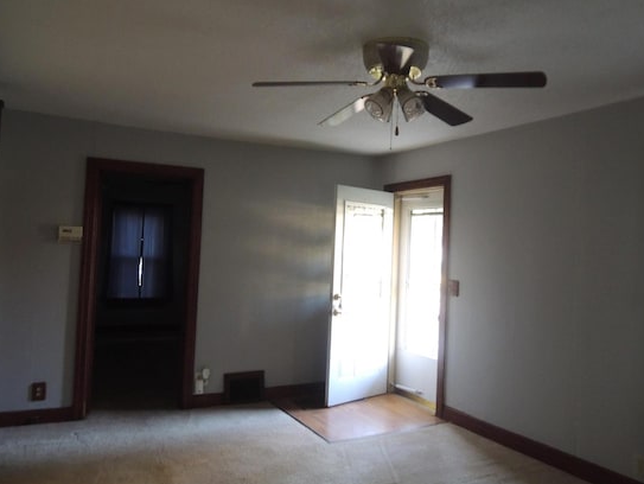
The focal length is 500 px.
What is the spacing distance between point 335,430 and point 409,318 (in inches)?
58.1

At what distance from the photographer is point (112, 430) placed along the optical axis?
386 cm

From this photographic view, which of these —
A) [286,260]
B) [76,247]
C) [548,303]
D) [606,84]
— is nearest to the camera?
[606,84]

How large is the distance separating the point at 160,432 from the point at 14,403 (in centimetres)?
113

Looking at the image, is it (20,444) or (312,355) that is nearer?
(20,444)

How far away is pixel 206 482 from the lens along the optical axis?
3057mm

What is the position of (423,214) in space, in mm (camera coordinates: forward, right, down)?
(4903, 1008, -276)

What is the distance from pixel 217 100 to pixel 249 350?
2400mm

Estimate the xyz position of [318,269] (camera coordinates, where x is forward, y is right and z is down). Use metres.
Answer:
(5.04, -0.03, 0.28)

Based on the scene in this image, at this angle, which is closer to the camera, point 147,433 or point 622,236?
point 622,236

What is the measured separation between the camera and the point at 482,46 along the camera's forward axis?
90.9 inches

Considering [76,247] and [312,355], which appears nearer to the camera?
[76,247]

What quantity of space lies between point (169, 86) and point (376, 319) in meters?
2.86

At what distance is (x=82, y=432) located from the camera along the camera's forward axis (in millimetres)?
3787

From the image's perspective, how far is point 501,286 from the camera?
3.83 meters

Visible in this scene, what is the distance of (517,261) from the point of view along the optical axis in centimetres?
370

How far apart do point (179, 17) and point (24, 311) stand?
9.42 ft

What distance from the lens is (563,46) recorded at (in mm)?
2267

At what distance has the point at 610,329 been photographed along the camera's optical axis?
3.06 meters

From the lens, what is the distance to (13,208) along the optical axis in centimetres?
390

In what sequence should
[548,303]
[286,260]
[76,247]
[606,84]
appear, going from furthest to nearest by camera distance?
1. [286,260]
2. [76,247]
3. [548,303]
4. [606,84]

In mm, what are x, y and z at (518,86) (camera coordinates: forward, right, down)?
(2001, 803, -636)

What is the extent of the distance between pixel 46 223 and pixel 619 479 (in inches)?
172
